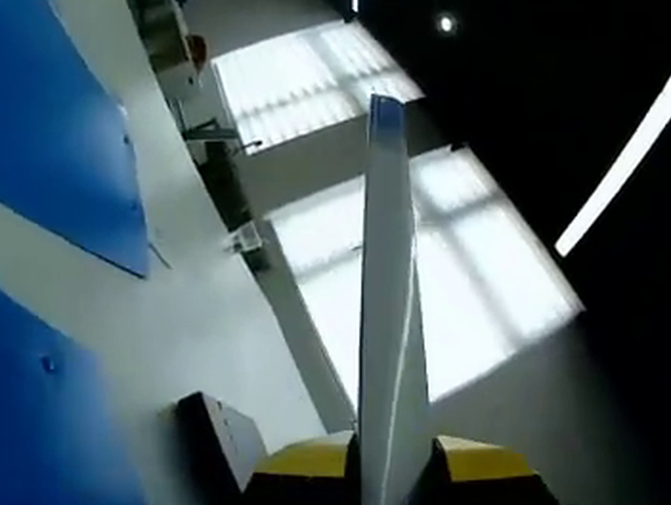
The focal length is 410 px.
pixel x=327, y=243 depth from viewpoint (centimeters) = 300.6
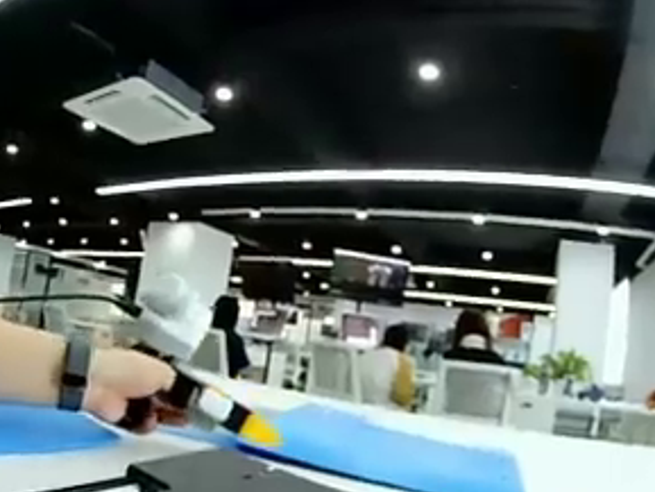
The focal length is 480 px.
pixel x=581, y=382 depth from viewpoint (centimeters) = 328.1
